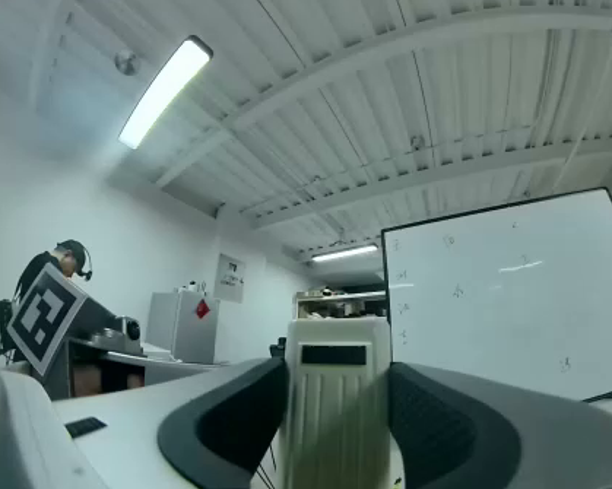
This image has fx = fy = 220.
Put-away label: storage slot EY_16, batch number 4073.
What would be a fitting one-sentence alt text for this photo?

A wide-angle, low view of a workroom shows a gripper at the front, with a person at a desk behind it on the left.

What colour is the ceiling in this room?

The ceiling is white.

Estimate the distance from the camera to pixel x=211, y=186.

282 cm

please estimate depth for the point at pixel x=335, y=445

8 cm

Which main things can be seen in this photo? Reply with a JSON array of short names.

["person", "whiteboard", "ceiling lights", "square marker board", "gripper fingers", "pale ridged object", "shelf"]

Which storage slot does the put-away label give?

The label gives storage slot EY_16.

